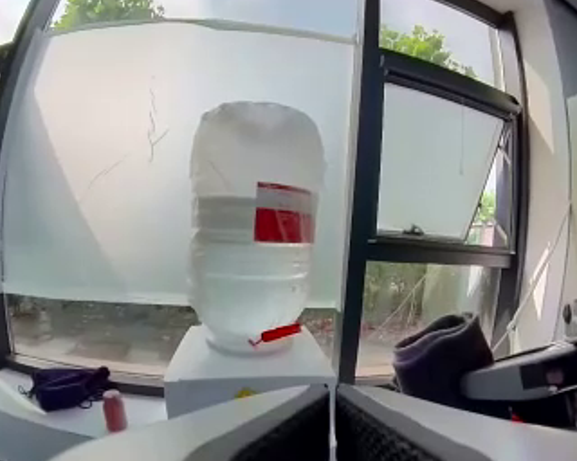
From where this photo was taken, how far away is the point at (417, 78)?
1078 mm.

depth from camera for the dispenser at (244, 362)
471 mm.

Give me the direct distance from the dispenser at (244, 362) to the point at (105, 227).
931 mm.

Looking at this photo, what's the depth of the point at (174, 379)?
412 mm.

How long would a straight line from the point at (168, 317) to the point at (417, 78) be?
1521 mm.

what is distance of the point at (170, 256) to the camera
1072 mm.

